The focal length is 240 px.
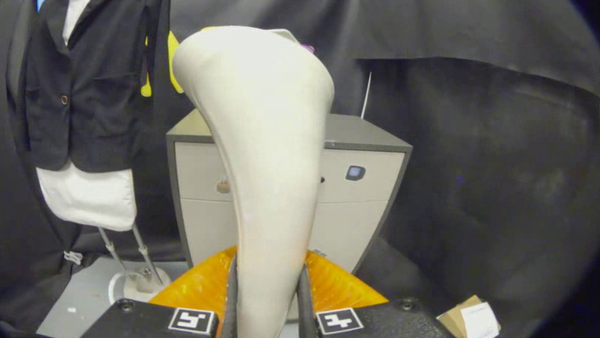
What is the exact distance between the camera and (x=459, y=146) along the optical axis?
1.885ft

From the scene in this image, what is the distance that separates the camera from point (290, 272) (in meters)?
0.110

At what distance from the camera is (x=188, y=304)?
7.6cm

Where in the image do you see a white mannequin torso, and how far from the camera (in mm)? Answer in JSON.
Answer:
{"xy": [87, 194], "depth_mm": 402}

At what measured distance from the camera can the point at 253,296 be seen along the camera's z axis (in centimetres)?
10.1

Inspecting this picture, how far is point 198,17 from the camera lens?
66.2 cm

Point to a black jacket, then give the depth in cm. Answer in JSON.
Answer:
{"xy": [91, 71], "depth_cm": 30.9}

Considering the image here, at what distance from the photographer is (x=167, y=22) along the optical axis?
391 millimetres

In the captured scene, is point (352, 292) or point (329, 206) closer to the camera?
point (352, 292)

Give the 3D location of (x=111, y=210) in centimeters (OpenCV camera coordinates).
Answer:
(-43.1, 12.2, 42.3)

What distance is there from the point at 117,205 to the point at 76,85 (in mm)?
334

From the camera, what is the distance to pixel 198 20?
2.189 feet

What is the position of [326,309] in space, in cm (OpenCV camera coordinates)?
(1.3, 6.7, 8.3)

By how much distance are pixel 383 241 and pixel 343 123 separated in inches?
25.44

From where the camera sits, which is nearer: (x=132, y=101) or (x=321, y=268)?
(x=321, y=268)

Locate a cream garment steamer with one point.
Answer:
(265, 142)

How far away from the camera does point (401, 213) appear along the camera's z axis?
32.84 inches

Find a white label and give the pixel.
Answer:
(472, 324)

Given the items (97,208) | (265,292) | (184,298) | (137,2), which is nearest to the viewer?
(184,298)

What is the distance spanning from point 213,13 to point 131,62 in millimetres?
522

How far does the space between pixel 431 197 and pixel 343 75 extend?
637 mm
